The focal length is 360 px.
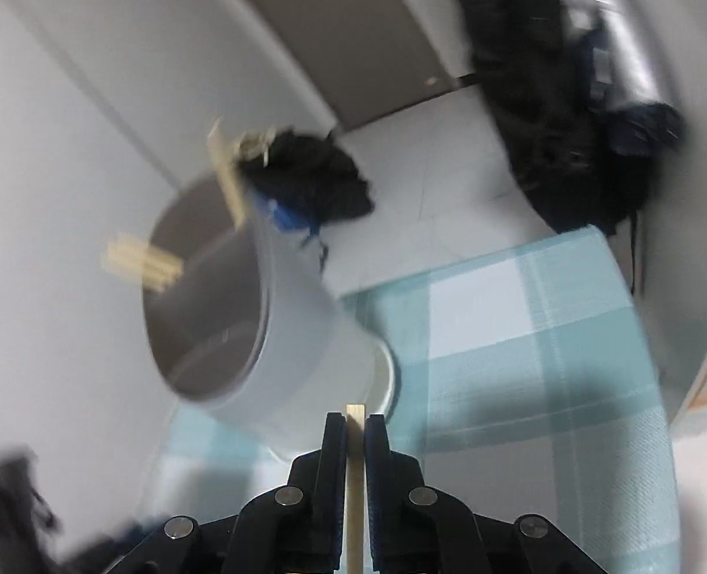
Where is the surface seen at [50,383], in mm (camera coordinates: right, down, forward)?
(-844, 231, 703)

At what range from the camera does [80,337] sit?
0.822 m

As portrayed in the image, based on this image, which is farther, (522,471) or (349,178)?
(349,178)

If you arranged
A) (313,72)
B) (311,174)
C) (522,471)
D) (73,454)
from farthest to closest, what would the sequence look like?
(313,72), (311,174), (73,454), (522,471)

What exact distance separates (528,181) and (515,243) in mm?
526

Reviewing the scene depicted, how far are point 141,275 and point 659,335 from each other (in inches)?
25.11

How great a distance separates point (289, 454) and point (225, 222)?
0.156 metres

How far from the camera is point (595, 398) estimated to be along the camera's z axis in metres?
0.157

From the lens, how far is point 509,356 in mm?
209

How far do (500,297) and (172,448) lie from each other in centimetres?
36.0

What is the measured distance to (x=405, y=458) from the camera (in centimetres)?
9.3

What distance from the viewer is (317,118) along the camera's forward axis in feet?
7.673

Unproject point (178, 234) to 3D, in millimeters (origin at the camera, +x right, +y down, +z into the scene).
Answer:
(-118, -38, 222)

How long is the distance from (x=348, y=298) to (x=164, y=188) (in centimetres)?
117.9

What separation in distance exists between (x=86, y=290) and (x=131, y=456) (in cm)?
52.4

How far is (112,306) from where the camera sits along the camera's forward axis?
937 millimetres

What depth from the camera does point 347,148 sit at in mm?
2166

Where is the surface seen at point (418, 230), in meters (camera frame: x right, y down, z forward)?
(0.207, -0.183, 1.139)

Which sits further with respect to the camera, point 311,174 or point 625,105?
point 311,174

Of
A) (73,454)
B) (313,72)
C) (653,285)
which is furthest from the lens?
(313,72)

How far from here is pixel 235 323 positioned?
224 millimetres

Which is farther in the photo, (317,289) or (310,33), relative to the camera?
(310,33)

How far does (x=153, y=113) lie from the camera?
1.191m
